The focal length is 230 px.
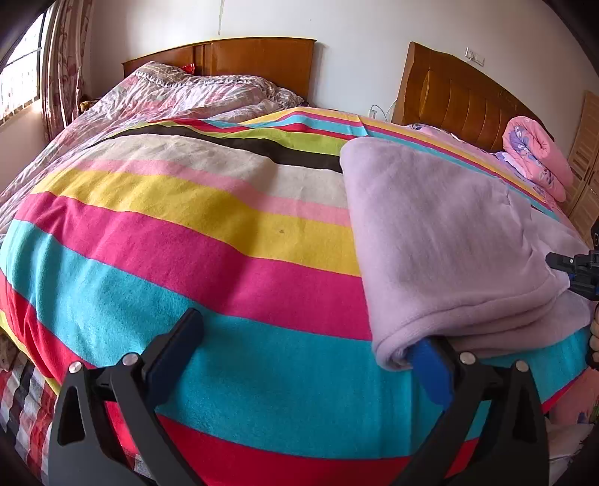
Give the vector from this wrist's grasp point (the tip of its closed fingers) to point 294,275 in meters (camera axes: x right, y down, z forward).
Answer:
(-0.003, -0.017, 0.013)

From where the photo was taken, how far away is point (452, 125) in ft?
3.827

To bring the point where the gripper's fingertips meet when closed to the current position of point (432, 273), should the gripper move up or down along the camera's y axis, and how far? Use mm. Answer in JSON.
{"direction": "up", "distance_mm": 19}

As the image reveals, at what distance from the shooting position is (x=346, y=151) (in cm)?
22.3

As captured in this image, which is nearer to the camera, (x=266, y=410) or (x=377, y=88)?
(x=266, y=410)

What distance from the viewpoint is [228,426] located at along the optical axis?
0.257ft

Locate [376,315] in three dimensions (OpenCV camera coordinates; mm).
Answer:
(39, 35, 109)

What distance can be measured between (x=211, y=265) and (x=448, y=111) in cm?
170.7

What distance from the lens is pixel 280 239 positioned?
0.536ft

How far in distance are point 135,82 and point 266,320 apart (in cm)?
172.4

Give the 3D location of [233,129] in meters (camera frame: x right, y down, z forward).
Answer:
(-0.108, -0.192, 0.334)

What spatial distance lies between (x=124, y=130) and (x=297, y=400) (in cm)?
42.9

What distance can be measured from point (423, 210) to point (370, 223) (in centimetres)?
4.7

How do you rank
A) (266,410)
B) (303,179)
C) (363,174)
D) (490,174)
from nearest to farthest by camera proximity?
(266,410), (363,174), (303,179), (490,174)

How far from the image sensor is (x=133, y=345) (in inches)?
3.54

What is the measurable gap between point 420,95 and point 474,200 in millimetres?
1470

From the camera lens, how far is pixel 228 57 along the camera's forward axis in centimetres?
111.0

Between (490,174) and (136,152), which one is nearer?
(136,152)

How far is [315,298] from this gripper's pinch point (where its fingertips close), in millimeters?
11

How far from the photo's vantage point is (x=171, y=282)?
0.384 ft

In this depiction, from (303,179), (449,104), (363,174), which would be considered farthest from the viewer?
(449,104)

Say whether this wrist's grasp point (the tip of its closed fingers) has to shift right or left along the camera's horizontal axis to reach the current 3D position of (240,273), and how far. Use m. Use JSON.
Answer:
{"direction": "left", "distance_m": 0.035}

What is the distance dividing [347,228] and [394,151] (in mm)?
100

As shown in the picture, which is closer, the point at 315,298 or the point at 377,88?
the point at 315,298

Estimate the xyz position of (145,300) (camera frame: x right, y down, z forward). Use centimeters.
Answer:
(-8.5, 3.0, 10.6)

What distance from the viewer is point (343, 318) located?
0.126 metres

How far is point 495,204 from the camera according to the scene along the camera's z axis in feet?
0.620
